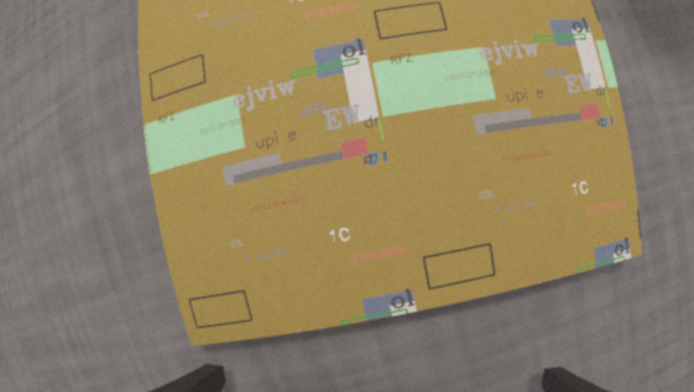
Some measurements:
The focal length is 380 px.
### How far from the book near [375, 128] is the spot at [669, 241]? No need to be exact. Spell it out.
Twelve centimetres.

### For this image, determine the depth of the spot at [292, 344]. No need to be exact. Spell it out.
Twelve centimetres.

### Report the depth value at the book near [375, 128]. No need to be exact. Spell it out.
Eleven centimetres.

